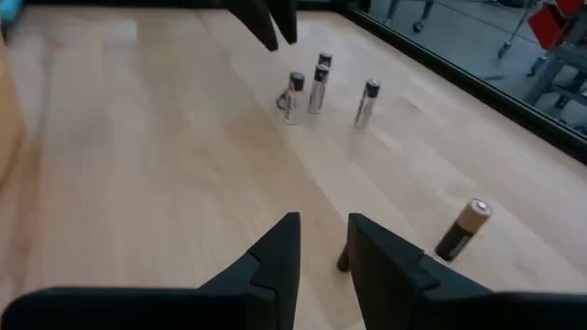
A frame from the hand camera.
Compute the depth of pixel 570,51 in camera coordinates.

Its depth is about 1977 millimeters.

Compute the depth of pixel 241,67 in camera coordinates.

Its depth is about 382 millimeters.

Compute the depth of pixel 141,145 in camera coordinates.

Its depth is about 251 millimeters.

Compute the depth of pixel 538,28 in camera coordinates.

Its depth is about 2739 millimeters.

